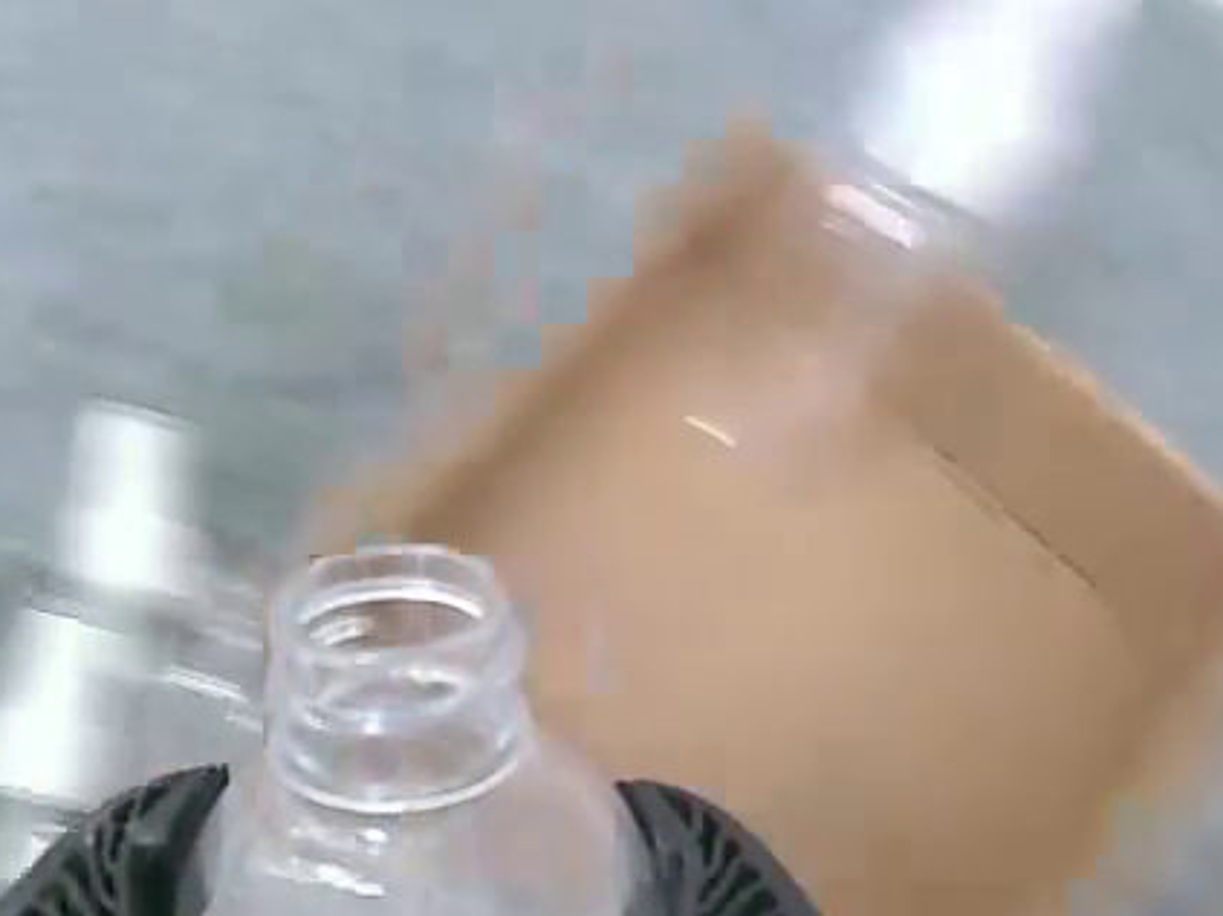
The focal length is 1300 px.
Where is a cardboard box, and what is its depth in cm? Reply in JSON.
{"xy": [920, 642], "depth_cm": 31.6}
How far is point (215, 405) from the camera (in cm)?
31.0
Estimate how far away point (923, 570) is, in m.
0.32
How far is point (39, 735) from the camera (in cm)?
26.7
